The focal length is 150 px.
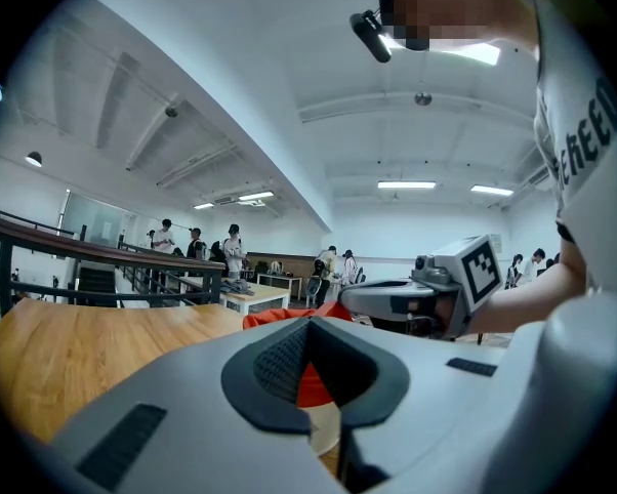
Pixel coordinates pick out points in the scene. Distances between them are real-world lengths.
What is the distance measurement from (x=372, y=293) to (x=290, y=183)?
6.833ft

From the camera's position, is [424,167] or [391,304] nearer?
[391,304]

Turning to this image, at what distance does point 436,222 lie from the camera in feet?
12.571

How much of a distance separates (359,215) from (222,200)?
422.9 centimetres

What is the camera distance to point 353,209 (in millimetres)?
4575

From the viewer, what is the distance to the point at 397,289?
0.150m

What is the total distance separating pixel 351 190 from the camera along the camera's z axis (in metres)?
4.314

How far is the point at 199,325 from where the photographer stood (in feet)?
1.704

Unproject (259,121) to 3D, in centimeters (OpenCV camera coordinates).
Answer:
(-50.1, -128.9, 127.5)

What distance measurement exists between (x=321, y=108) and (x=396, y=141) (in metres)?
1.589

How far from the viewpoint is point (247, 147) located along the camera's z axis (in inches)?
51.44

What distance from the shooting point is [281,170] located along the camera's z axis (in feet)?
5.664

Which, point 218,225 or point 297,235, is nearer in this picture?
point 297,235

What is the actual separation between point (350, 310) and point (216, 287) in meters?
1.158

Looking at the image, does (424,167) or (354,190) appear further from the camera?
(354,190)

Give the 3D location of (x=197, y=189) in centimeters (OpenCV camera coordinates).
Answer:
(-393.9, -203.5, 456.4)

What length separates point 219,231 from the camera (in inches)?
220.26

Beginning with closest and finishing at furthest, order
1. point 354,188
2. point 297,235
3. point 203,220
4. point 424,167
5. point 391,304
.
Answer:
point 391,304 → point 424,167 → point 354,188 → point 297,235 → point 203,220

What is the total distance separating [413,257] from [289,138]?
4225 mm

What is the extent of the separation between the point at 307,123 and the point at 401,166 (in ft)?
7.662

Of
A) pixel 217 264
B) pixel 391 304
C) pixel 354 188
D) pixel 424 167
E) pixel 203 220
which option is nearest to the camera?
pixel 391 304

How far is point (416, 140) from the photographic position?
2265mm

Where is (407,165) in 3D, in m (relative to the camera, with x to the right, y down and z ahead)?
(2.305, -1.889, 2.968)
